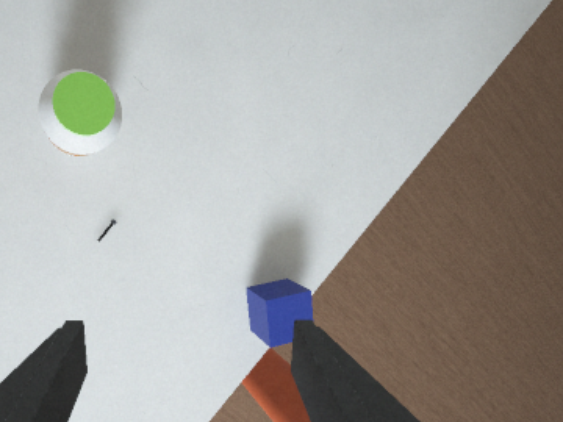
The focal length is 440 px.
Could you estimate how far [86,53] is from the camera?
318 millimetres

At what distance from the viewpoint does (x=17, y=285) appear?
307 millimetres

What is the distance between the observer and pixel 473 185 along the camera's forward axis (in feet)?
5.749

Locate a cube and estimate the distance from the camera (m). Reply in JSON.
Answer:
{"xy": [277, 310], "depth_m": 0.368}

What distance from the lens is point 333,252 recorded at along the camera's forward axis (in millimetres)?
439

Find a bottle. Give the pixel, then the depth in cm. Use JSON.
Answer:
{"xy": [80, 113], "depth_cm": 20.7}

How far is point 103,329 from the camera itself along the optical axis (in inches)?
13.45

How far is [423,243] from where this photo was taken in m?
1.680

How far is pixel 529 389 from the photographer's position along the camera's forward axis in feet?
6.680
